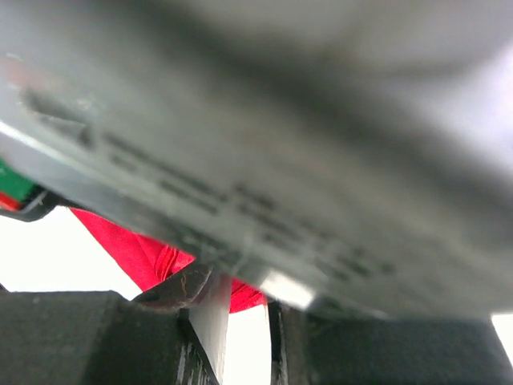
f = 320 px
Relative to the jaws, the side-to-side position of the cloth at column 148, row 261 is 0.058 m to the left.
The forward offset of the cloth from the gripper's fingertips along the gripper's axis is 0.007 m.
